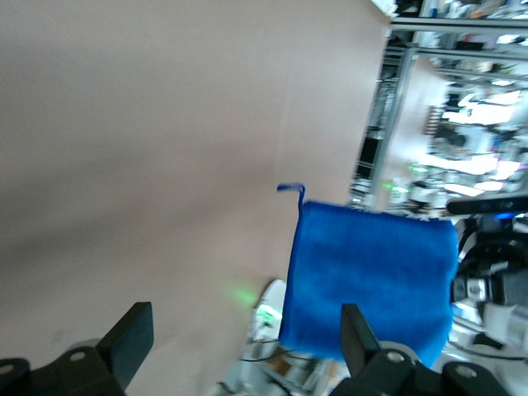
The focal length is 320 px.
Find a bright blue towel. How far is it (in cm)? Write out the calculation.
Location: (389, 264)
Edge pixels: (288, 269), (450, 282)
Apparent size = sqrt((450 - 288)^2 + (282 - 269)^2) = 163 px
True size ≈ 12.2 cm
Distance = focal length * true size / apparent size = 320 * 12.2 / 163 = 24.0 cm
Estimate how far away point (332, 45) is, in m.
0.940
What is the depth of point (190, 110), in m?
0.555
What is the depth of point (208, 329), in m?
0.827
